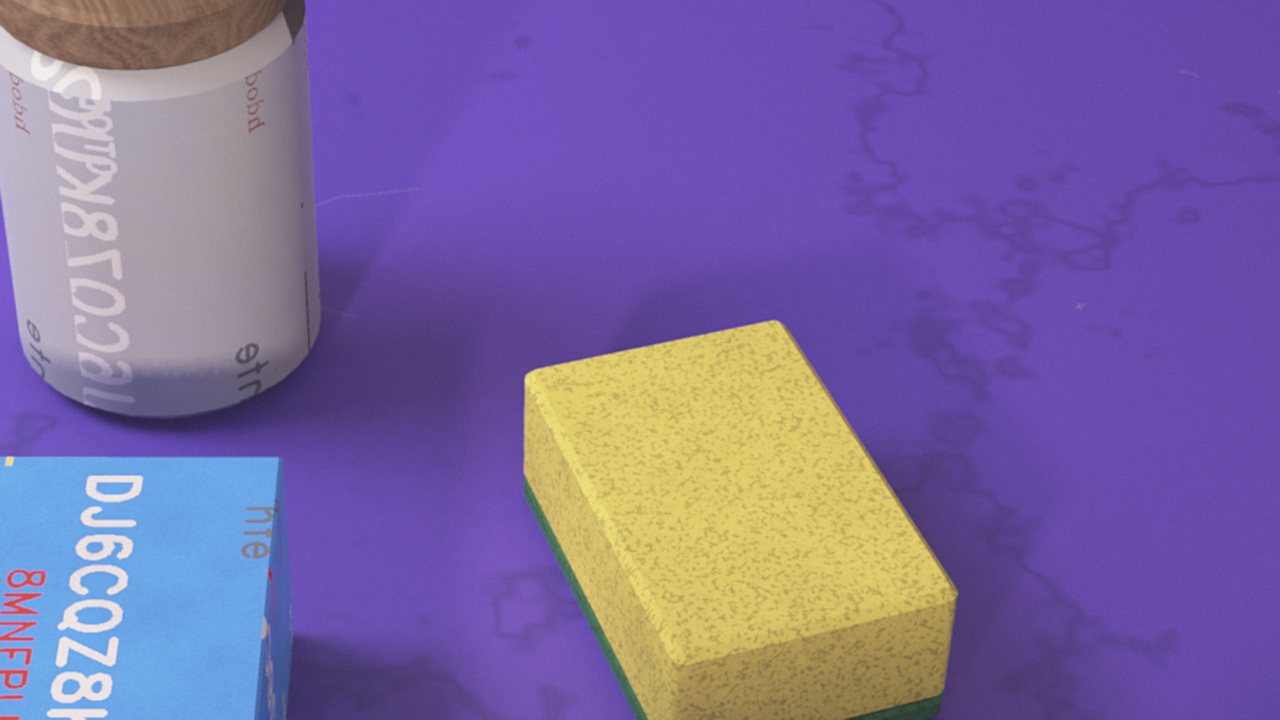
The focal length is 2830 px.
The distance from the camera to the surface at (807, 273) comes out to 30.3 inches.
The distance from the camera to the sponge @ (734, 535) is 24.7 inches.
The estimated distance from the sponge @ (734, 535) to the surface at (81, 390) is 7.1 inches.
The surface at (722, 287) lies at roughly 30.0 inches from the camera.
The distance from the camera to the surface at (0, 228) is 30.4 inches.
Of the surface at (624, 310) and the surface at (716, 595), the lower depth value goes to the surface at (716, 595).
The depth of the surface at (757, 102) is 32.8 inches.
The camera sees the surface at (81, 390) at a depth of 27.7 inches.
